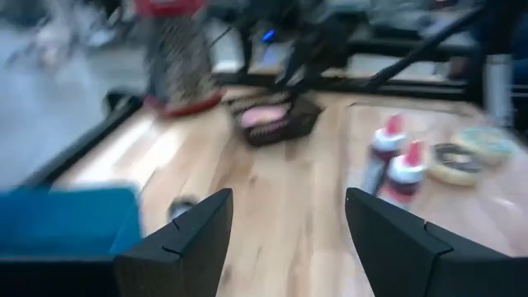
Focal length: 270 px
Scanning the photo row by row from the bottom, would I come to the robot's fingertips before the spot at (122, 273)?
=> No.
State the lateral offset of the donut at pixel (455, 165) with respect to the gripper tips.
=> Right 25.4 cm.
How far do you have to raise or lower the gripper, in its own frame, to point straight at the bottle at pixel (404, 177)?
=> Down 5.5 cm.
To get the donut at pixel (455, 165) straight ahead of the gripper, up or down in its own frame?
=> Down.
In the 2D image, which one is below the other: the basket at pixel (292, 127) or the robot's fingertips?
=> The robot's fingertips.
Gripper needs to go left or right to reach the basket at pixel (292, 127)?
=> Right.
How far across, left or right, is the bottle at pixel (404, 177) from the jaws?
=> Right 12.1 cm.
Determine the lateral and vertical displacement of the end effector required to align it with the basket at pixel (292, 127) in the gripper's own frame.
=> Right 3.3 cm, down 6.2 cm.
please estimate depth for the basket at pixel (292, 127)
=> 45.2 cm.
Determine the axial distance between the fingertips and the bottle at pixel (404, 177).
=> 13.3 cm.
